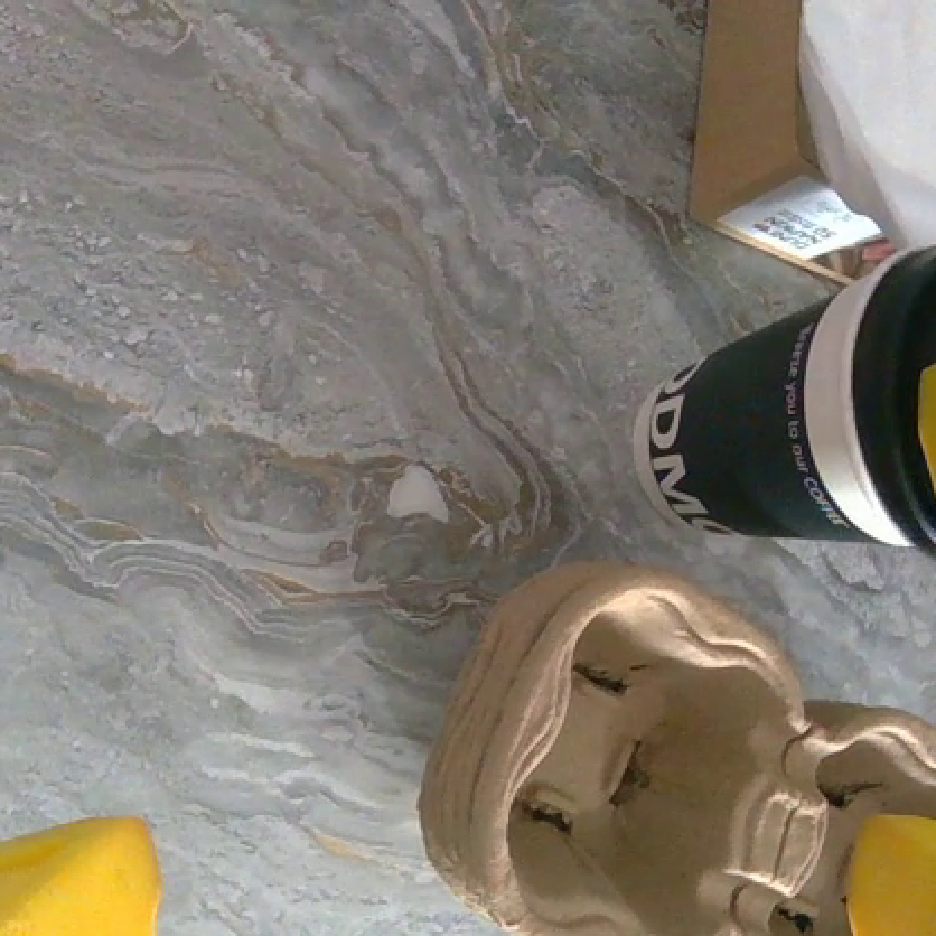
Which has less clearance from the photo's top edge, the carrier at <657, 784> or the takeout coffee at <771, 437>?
the takeout coffee

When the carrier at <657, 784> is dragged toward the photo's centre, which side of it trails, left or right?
right

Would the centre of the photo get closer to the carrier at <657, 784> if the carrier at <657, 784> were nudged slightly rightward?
no

